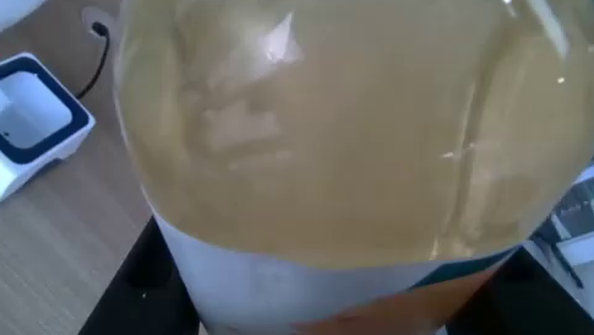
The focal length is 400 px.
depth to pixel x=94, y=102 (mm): 490
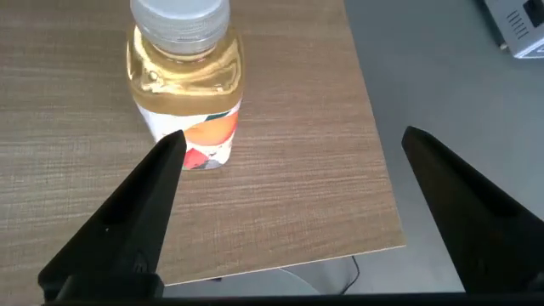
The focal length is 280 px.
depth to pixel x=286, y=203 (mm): 272
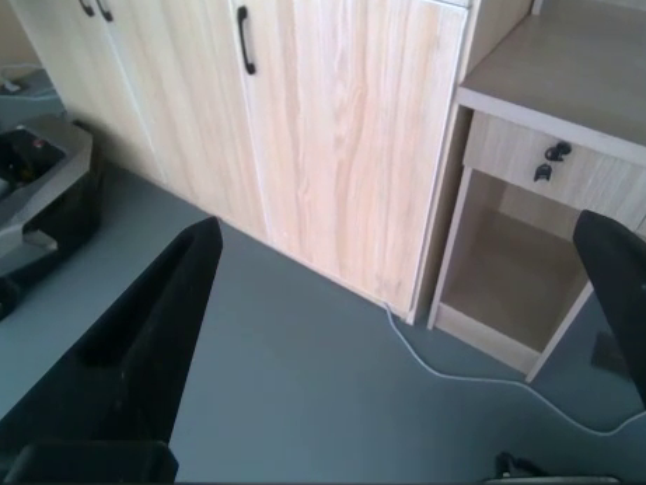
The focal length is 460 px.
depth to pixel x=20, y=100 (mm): 1820
